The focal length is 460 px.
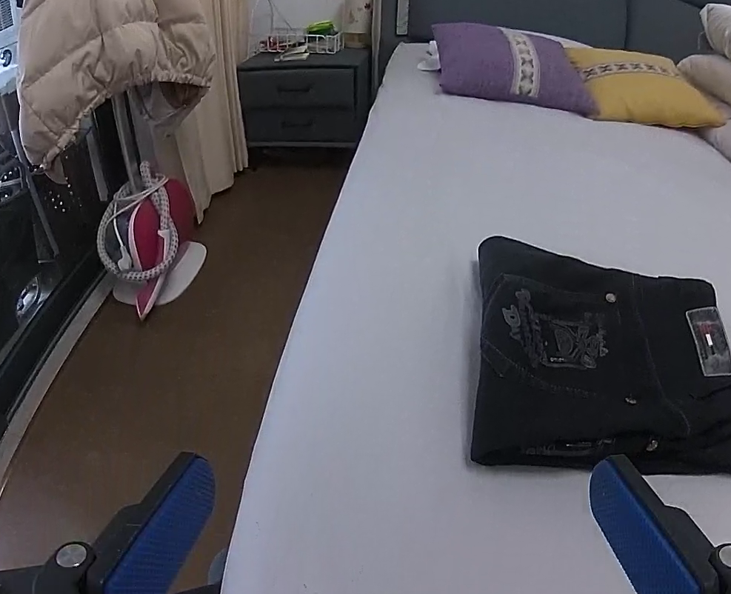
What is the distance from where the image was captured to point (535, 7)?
4.675 ft

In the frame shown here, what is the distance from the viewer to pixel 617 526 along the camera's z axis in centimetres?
8.7

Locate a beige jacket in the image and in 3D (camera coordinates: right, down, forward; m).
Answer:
(108, 20), at (-0.550, -0.594, 0.729)

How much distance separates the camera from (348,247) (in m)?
0.42

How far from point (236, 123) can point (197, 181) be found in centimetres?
31.3

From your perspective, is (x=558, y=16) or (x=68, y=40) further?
(x=558, y=16)

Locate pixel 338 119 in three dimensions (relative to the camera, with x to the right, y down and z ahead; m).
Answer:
(-0.107, -0.663, 1.628)

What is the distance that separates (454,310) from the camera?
13.91 inches

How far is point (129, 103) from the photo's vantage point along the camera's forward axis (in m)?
1.02

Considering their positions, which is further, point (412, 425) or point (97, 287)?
point (97, 287)

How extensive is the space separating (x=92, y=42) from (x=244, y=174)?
1.10 metres

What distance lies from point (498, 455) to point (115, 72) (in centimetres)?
102.7

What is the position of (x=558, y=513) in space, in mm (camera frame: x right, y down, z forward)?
(104, 117, 215)

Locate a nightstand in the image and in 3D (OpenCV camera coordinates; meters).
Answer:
(300, 95), at (-0.248, -0.744, 1.575)

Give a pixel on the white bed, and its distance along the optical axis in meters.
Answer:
(417, 591), 0.188 meters

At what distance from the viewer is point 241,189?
68.23 inches

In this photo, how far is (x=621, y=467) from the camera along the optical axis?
0.09 meters

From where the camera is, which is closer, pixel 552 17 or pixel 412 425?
pixel 412 425

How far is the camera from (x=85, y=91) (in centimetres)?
77.4

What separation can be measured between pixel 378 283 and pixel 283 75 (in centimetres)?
143.8
